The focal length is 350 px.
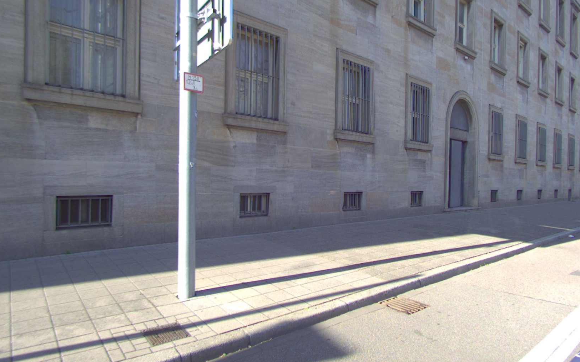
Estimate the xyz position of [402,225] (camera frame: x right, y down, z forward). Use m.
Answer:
(3.10, 1.19, 9.70)

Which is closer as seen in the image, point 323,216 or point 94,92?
point 94,92

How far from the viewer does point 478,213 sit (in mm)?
13088

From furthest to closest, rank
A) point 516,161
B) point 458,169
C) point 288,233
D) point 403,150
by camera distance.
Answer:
point 516,161
point 458,169
point 403,150
point 288,233

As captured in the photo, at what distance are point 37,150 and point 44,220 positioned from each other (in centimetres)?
105

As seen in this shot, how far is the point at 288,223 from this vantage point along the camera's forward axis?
867cm

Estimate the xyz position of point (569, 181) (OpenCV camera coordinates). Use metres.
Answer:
(19.40, 0.06, 23.91)

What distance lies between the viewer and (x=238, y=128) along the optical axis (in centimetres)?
781

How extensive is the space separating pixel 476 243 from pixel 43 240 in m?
8.23

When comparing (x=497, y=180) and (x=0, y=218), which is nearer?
(x=0, y=218)

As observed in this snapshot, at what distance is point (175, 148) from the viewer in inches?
274

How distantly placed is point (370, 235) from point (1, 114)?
7.05 metres

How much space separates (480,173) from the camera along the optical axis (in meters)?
15.2

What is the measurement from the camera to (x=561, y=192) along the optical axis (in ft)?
75.2

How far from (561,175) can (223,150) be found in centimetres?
2454

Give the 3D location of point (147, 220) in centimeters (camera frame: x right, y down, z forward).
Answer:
(-262, 71, 666)

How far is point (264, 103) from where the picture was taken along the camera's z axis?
852 cm

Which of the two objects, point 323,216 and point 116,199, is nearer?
point 116,199

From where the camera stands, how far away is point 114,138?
6.30 meters

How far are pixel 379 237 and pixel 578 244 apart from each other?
4994 mm

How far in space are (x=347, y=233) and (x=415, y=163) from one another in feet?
17.3

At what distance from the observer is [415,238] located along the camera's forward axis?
802 cm

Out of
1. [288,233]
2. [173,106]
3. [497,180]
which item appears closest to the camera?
[173,106]
